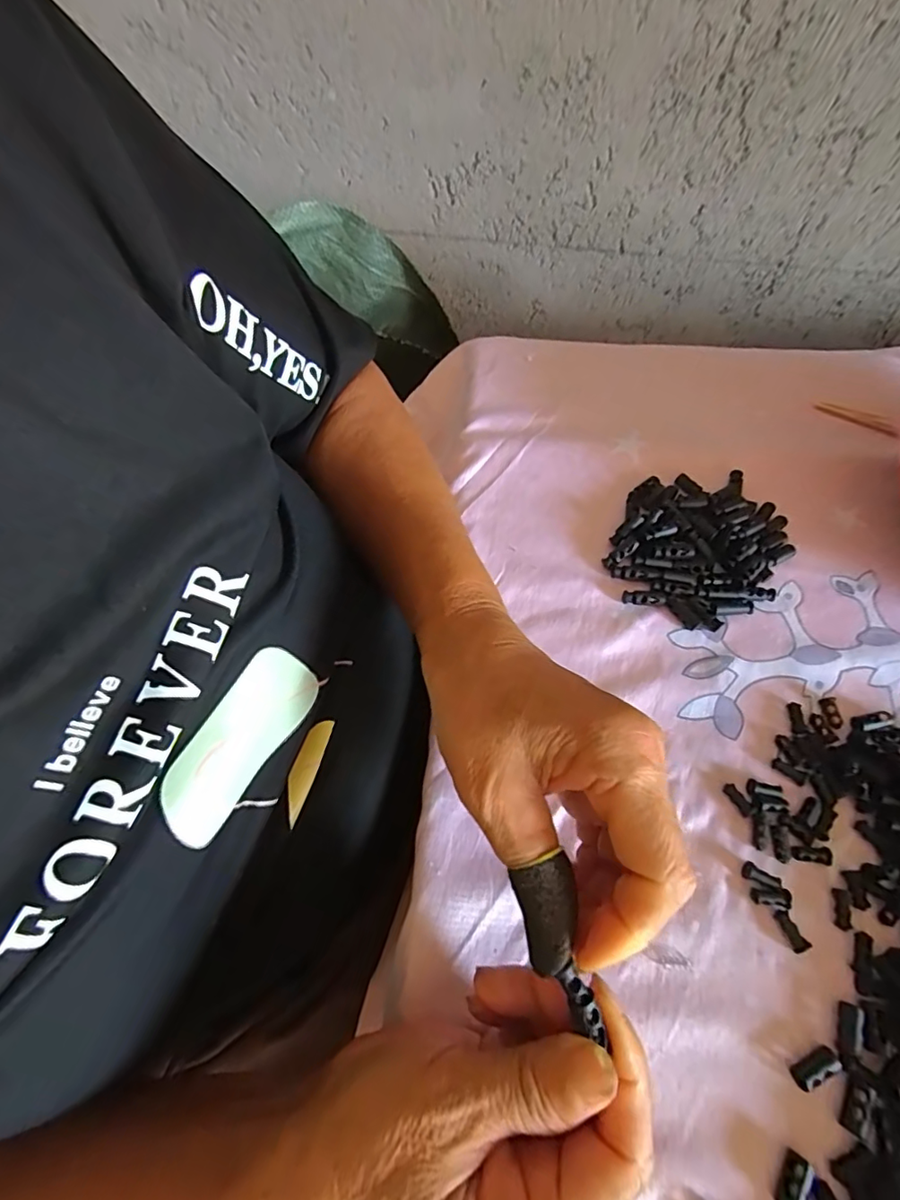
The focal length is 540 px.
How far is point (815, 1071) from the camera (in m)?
0.215
